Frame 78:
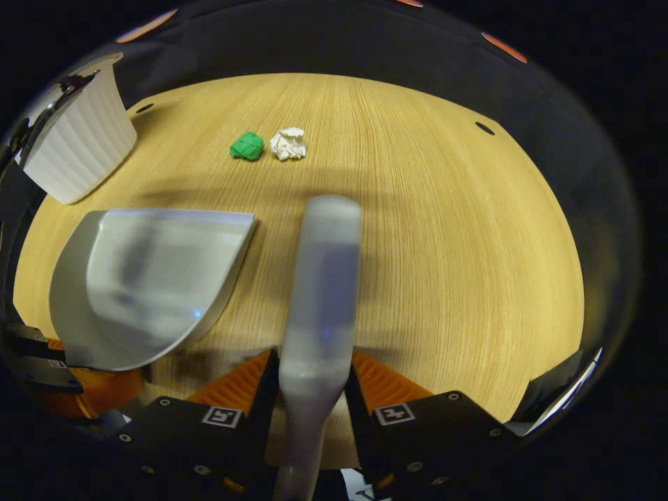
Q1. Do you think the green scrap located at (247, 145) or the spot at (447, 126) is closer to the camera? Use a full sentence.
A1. Between the green scrap located at (247, 145) and the spot at (447, 126), the one closer to the camera is the green scrap located at (247, 145).

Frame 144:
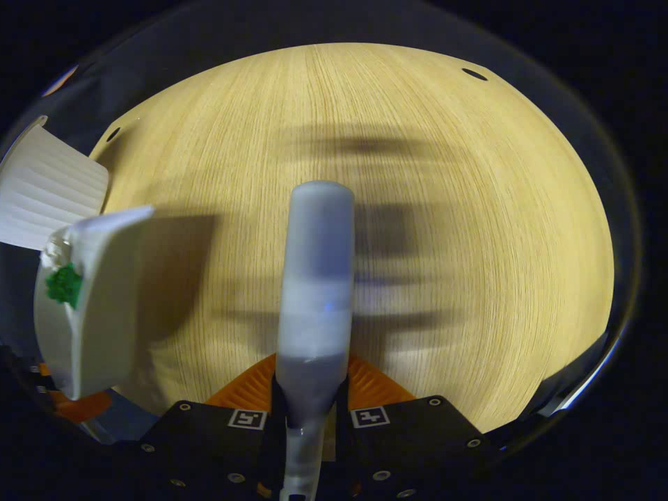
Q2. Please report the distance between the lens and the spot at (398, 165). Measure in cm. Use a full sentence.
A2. The scene depth at the spot at (398, 165) is 14.6 cm.

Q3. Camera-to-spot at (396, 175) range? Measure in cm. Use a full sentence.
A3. The depth of the spot at (396, 175) is 14.5 cm.

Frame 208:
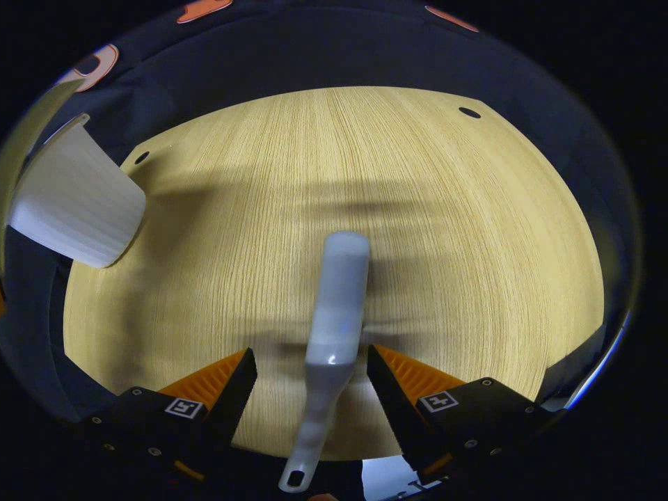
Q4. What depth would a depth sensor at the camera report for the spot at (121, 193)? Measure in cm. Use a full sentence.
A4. The distance between the lens and the spot at (121, 193) is 17.6 cm.

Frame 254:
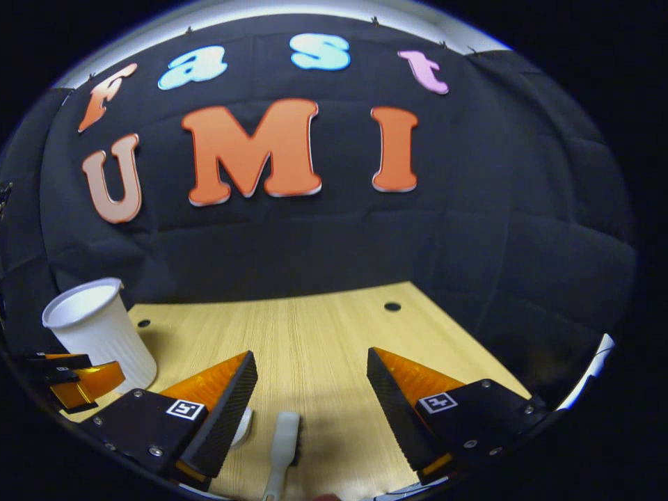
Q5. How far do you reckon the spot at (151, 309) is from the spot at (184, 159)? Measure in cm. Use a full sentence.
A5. The estimated distance from the spot at (184, 159) to the spot at (151, 309) is 54.4 cm.

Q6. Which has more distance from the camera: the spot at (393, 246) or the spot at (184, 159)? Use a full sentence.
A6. In this photo, of the spot at (184, 159) and the spot at (393, 246), the more distant one is the spot at (393, 246).

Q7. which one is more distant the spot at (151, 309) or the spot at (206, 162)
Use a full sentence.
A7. When the spot at (151, 309) and the spot at (206, 162) are compared by camera distance, the farther is the spot at (151, 309).

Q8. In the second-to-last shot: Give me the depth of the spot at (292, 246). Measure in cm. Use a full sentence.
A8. Measured from the camera, the spot at (292, 246) is 19.8 cm away.

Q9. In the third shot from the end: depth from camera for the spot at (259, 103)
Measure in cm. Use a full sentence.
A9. The distance from the camera to the spot at (259, 103) comes out to 15.7 cm.

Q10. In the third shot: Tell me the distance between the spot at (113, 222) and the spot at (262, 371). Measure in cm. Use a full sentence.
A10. As the crow flies, the spot at (113, 222) to the spot at (262, 371) is 26.6 cm.

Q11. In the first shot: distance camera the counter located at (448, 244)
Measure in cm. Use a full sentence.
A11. Measured from the camera, the counter located at (448, 244) is 19.1 cm away.

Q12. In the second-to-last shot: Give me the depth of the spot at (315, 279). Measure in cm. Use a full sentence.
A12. The spot at (315, 279) appears at a camera distance of 18.3 cm.

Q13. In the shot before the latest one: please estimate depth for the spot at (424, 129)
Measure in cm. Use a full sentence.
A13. The scene depth at the spot at (424, 129) is 27.0 cm.

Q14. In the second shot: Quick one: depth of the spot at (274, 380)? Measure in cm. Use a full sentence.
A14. The camera is separated from the spot at (274, 380) by 9.0 cm.

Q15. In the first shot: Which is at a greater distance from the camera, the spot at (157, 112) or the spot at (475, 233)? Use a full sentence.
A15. Of the two, the spot at (157, 112) and the spot at (475, 233), the farther is the spot at (157, 112).

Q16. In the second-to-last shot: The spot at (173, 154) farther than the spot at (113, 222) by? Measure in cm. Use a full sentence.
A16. Along the depth axis, the spot at (173, 154) lies beyond the spot at (113, 222) by 12.5 cm.

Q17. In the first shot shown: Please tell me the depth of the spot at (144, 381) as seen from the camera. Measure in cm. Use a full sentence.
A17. Relative to the camera, the spot at (144, 381) sits at a depth of 10.4 cm.

